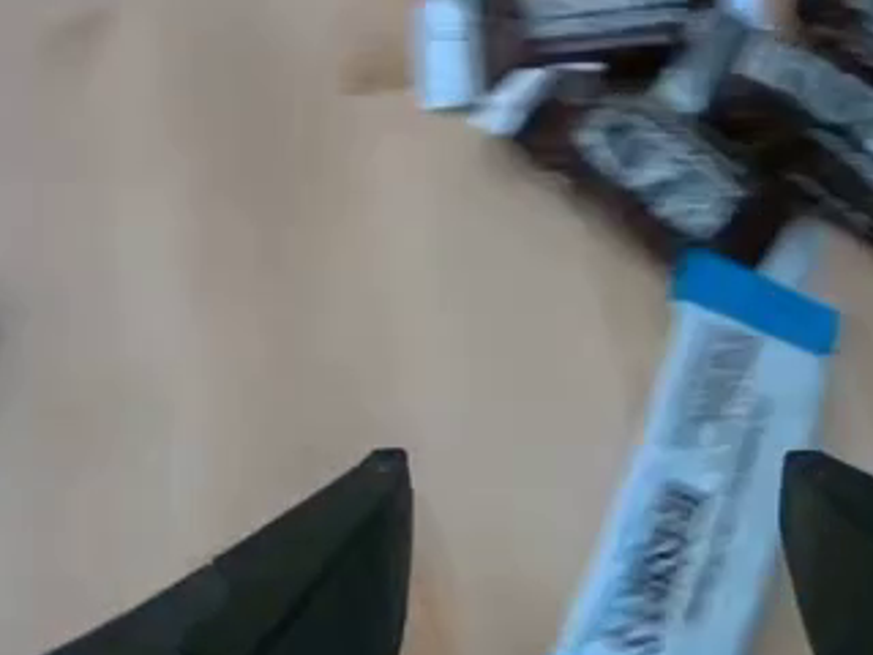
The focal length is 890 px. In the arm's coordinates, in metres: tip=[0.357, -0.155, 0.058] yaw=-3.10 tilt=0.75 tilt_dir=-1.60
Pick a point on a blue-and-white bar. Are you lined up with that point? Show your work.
Blue-and-white bar: pixel (691, 514)
Where the gripper would land if lowered vertically: (555, 559)
Error right in the picture ≈ 0.024 m
Error up in the picture ≈ 0.007 m
Picture right, in the arm's axes = (cos(yaw), sin(yaw)) = (cos(-3.10), sin(-3.10)) = (-0.999, -0.042)
Picture up, in the arm's axes = (-sin(yaw), cos(yaw)) = (0.042, -0.999)
Move = error right × picture right + error up × picture up = 0.024 × (-0.999, -0.042) + 0.007 × (0.042, -0.999) = (-0.024, -0.008) m
Goal = tip + move = (0.357, -0.155) + (-0.024, -0.008) = (0.333, -0.163) m
Distance to move = √((-0.024)² + (-0.008)²) = 0.025 m
Lined up (within 0.02 m)? 0.025 ≥ 0.02, so no
